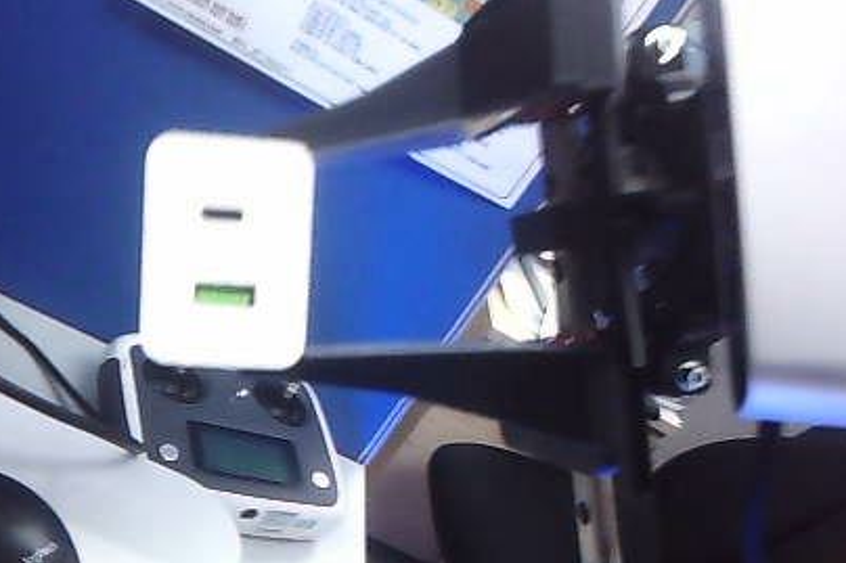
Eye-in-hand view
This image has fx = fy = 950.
Does the white plug located at (229, 199) surpass 0.07 m in width?
=> no
